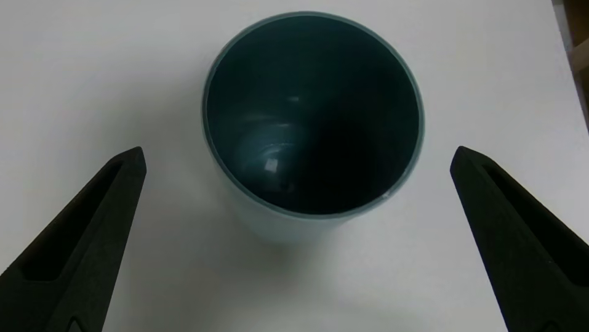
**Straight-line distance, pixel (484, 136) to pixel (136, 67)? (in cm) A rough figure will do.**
22

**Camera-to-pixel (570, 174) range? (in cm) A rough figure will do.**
26

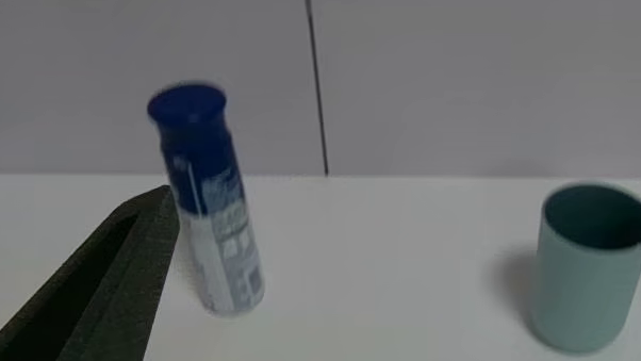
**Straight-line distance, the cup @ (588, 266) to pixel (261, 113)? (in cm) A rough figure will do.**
33

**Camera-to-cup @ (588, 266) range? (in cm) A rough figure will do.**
41

